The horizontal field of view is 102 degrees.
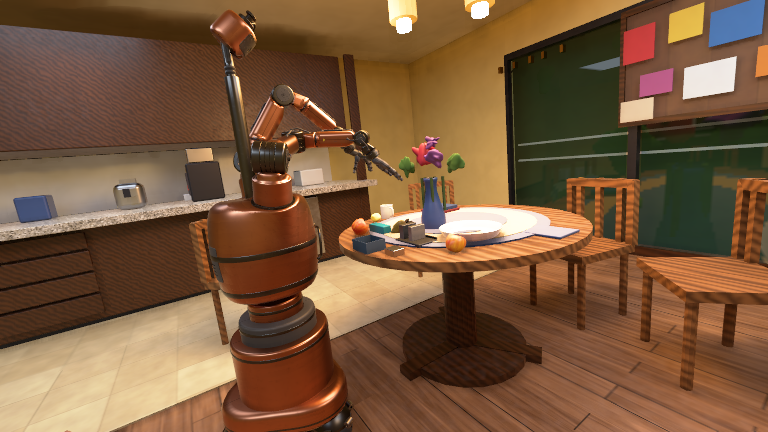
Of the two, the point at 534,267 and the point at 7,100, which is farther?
the point at 7,100

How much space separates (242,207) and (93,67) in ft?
9.01

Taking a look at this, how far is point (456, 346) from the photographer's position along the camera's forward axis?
71.30 inches

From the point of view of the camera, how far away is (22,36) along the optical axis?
93.90 inches

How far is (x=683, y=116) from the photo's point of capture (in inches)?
101.01

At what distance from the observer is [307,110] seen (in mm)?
1431

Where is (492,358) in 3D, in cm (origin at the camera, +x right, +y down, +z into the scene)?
(58.2, 76.4, 168.2)

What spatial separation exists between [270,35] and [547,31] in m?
3.08

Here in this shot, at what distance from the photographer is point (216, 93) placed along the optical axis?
3108 mm

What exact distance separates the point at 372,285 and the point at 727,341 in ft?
7.52

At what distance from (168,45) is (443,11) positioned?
2.80m

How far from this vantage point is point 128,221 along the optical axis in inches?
100.48

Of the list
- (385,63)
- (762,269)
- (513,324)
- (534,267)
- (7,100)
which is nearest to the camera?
(762,269)

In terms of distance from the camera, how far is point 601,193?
208.1 cm

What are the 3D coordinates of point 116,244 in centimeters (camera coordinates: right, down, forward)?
(-231.9, 24.7, 271.8)

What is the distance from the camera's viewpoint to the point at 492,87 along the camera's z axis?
4032 mm

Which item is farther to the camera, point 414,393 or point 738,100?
point 738,100

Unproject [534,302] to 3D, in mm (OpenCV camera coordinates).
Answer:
(1088, 625, 2268)

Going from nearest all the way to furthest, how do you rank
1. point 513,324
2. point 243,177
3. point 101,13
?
point 243,177 < point 513,324 < point 101,13

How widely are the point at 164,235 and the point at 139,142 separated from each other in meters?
0.86

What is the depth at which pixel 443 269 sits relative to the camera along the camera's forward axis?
45.64 inches

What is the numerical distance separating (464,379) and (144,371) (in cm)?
192.4
